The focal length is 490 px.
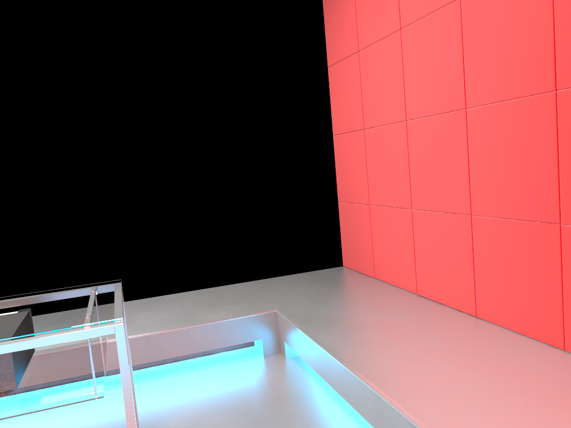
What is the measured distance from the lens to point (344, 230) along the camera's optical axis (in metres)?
3.70

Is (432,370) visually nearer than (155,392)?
Yes

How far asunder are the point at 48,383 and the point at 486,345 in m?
1.64

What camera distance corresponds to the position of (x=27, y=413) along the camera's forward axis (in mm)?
1298

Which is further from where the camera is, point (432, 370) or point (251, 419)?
point (251, 419)

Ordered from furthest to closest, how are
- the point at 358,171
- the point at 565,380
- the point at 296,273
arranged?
the point at 296,273
the point at 358,171
the point at 565,380

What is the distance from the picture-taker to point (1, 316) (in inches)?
58.1

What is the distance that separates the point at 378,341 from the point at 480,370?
482 millimetres

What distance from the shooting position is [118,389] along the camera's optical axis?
2.52 metres

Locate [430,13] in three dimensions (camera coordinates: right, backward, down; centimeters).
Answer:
(72, -247, -100)

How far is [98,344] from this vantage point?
1794 mm

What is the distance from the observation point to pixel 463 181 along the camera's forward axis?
7.80ft

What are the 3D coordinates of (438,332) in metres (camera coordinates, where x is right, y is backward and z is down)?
(0.70, -2.25, 0.54)

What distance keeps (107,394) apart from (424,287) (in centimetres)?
177

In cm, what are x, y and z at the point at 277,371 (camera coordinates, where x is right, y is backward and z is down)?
(-4, -257, 82)

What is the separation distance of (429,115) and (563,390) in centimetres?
145

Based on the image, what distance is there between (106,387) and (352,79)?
2389mm

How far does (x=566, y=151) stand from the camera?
5.97 ft

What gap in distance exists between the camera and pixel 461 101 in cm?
232

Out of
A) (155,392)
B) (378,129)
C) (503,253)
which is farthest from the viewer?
(378,129)

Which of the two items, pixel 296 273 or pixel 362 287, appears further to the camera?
pixel 296 273

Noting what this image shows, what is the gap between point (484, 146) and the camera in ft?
7.26

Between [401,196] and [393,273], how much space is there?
0.51m
